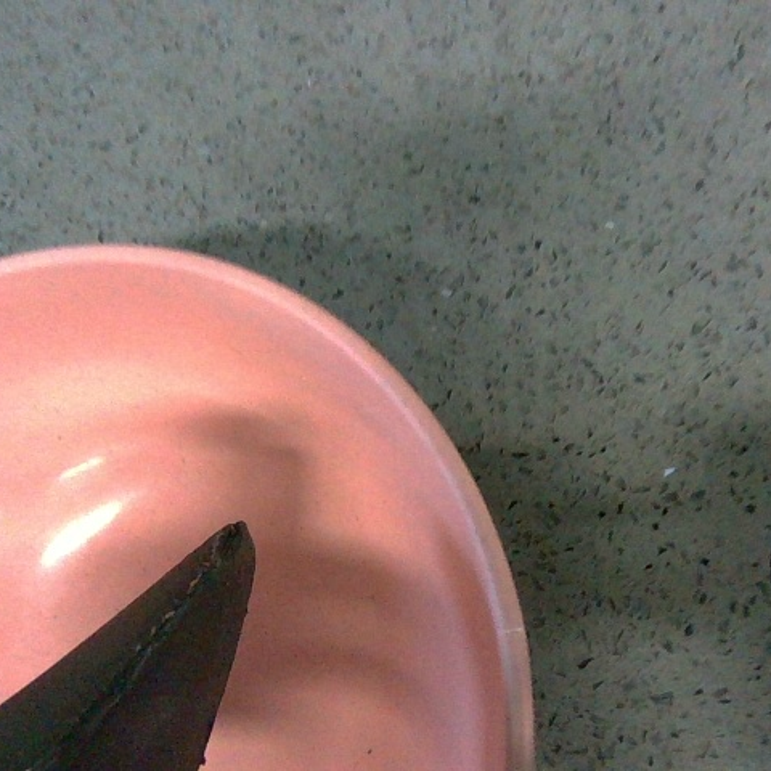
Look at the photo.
In the approach direction, what's the distance between the fingertips and the bowl @ (153,466)? Tell me briefly.
Answer:
3.9 cm or so.
Is the bowl @ (153,466) sitting left or right of the fingertips? Tell me briefly.
Answer:
Left, as far as I can tell.
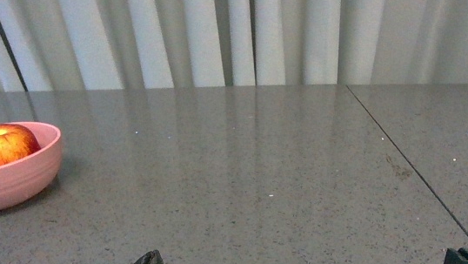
In the approach direction, what's the distance between the fingertips and the bowl @ (16,180)? Tell me briefly.
Answer:
19.5 cm or so.
Is the bowl @ (16,180) sitting left or right of the fingertips? Tell me briefly.
Answer:
Left, as far as I can tell.
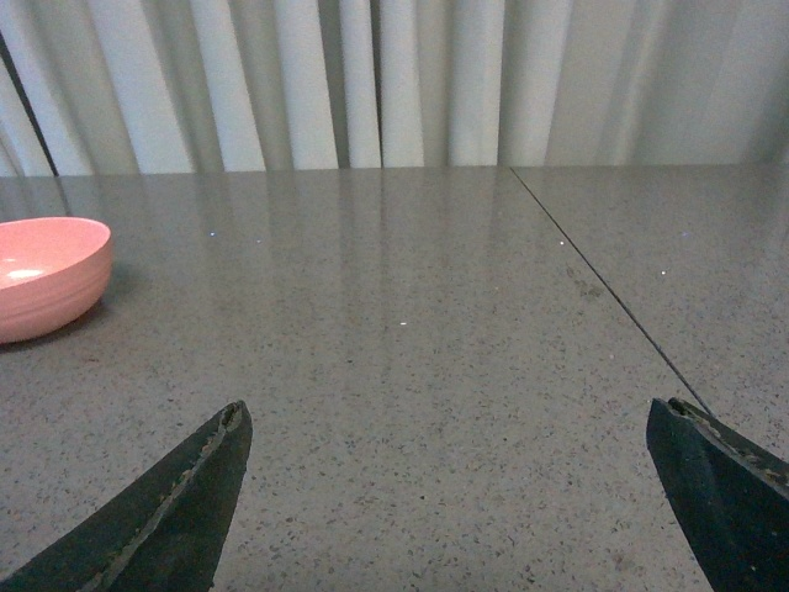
In the approach direction, what's the distance between the fingertips and the bowl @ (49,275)? Tell me briefly.
Answer:
19.8 cm or so.
Is the bowl sitting left or right of the fingertips? Tell me briefly.
Answer:
Left, as far as I can tell.
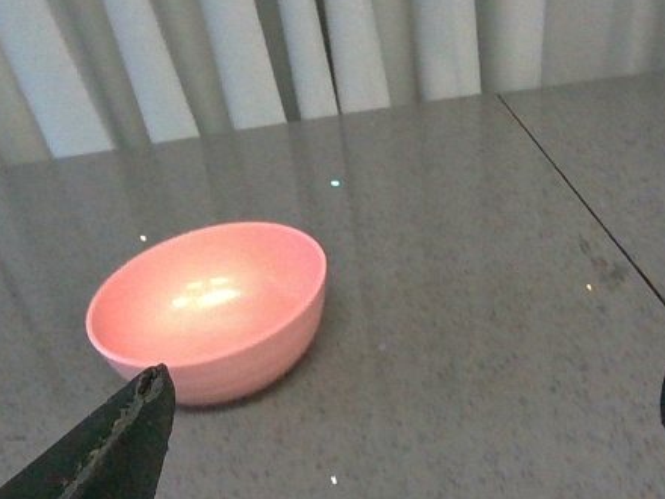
In the approach direction, what's the distance between the fingertips and the bowl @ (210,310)? Tell me briefly.
Answer:
24.4 cm or so.
Is the bowl sitting left or right of the fingertips? Tell me briefly.
Answer:
Left, as far as I can tell.
